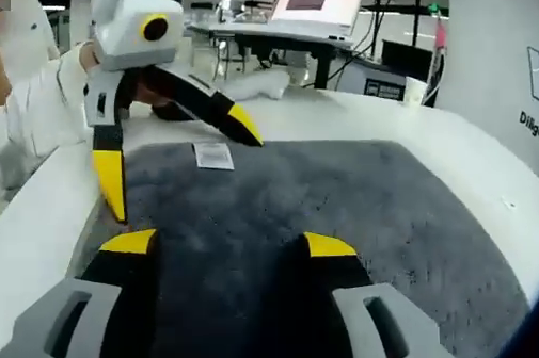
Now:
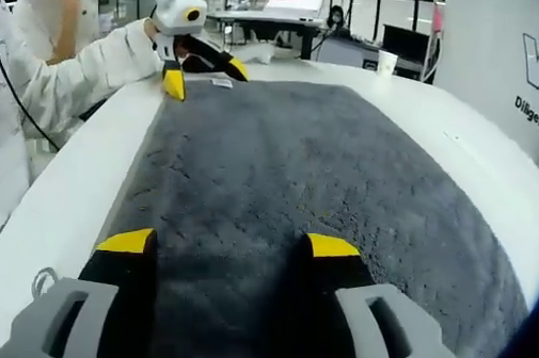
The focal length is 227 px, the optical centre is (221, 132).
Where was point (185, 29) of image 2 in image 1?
[143, 56]
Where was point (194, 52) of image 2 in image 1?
[169, 96]
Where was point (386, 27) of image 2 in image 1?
[385, 42]
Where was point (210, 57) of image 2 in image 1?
[195, 102]
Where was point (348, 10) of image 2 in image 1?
hidden
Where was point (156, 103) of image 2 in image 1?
[86, 217]
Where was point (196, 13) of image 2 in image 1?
[162, 24]
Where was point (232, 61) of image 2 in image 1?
[230, 111]
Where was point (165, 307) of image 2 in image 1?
on the gripper
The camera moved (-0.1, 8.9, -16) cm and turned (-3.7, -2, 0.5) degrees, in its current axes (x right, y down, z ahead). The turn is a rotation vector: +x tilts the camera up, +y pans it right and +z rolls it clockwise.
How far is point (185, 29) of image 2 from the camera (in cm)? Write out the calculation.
Same point in image 1: (143, 56)
Lens distortion: too large to triangulate
Depth ≈ 32.3 cm
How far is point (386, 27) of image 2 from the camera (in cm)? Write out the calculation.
Same point in image 1: (385, 42)
Lens distortion: too large to triangulate
Depth ≈ 279.8 cm
